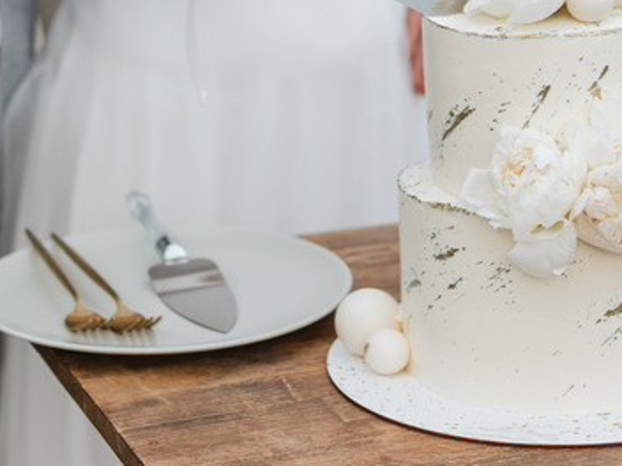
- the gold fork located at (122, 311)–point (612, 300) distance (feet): 1.1
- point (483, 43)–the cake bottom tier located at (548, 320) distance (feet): 0.6
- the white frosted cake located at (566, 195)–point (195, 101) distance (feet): 2.0
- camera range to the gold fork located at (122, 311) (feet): 4.9
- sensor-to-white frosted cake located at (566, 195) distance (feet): 4.4
